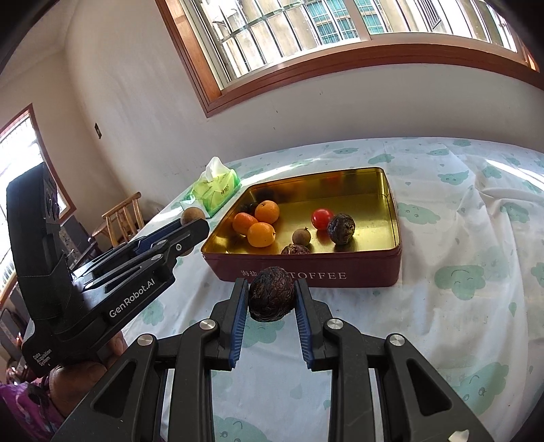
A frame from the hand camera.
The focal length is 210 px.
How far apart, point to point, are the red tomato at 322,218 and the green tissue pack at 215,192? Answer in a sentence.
Between the red tomato at 322,218 and the green tissue pack at 215,192, the distance is 10.6 inches.
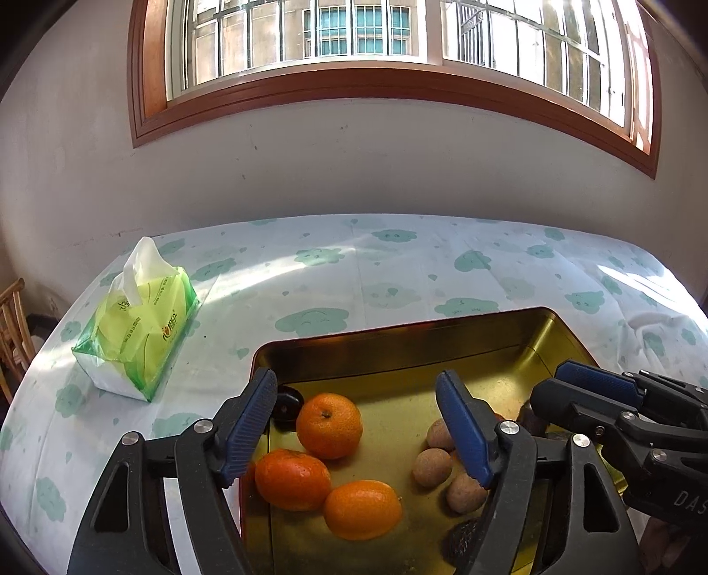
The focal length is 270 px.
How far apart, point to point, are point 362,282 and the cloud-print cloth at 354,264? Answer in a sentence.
Between point 362,282 and the cloud-print cloth at 354,264, the distance is 1.6 inches.
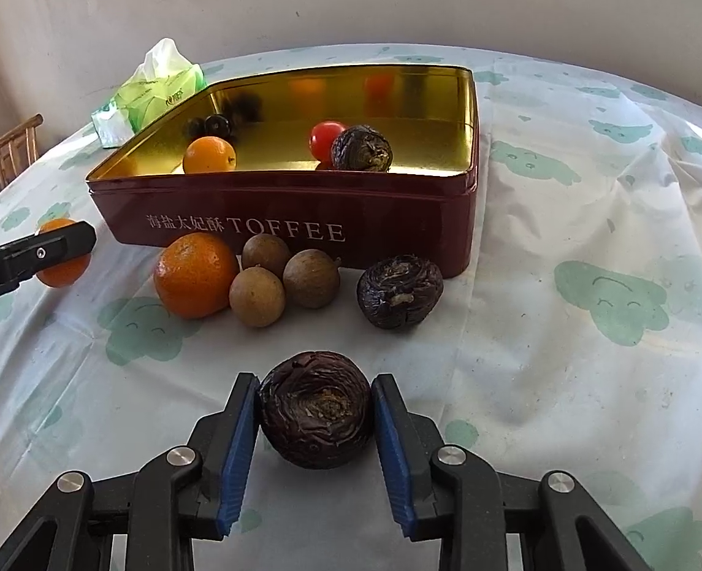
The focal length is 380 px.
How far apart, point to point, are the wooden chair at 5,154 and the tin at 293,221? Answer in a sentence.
Between the wooden chair at 5,154 and the tin at 293,221, the distance is 55.2 inches.
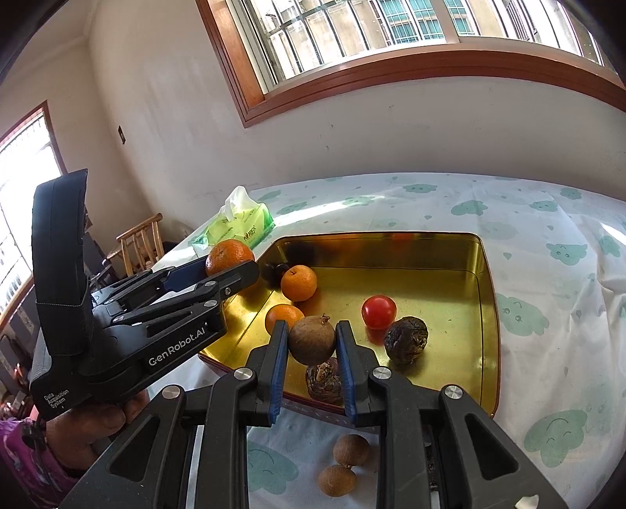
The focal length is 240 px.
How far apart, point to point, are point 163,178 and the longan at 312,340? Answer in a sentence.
Between point 163,178 and the longan at 312,340, the distance is 76.9 inches.
